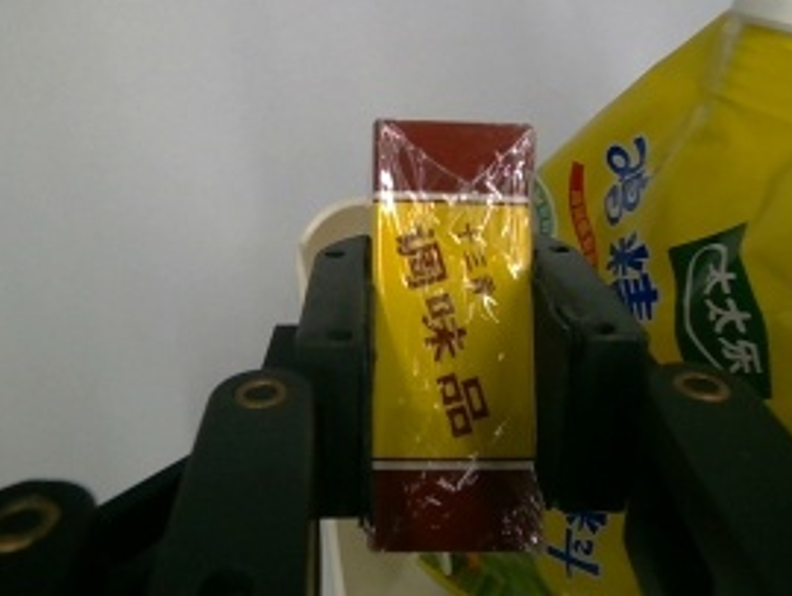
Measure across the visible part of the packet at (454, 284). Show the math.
True span ≈ 6.0 cm
Endpoints: (454, 124), (454, 550)
Span in the image = 550 - 124 = 426 px
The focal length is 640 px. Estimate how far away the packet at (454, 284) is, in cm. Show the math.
Distance = focal length * true span / span in the image = 640 * 6.0 / 426 = 9.0 cm
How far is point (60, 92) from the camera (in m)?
0.276
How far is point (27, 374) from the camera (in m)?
0.256
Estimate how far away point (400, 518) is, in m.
0.089
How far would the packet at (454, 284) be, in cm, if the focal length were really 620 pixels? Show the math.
Distance = focal length * true span / span in the image = 620 * 6.0 / 426 = 8.7 cm
